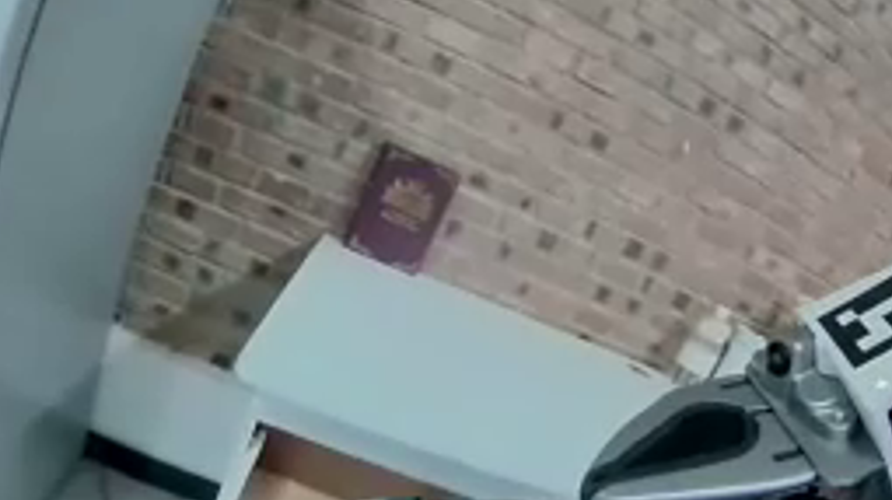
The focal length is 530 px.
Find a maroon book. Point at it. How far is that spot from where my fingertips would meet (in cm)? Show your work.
Where the fingertips would meet: pixel (450, 485), depth ≈ 11.0 cm
Maroon book: pixel (411, 190), depth ≈ 100.3 cm
Ahead = object depth − fingertip depth = 100.3 − 11.0 = 89.3 cm
Right of the fingertips ≈ -1.4 cm
Down from the fingertips ≈ -15.2 cm
Total distance = √(ahead² + right² + down²) = √(89.3² + (-1.4)² + (-15.2)²) = 90.6 cm
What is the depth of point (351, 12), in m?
0.962
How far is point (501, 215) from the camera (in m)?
1.073
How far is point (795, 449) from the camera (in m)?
0.204
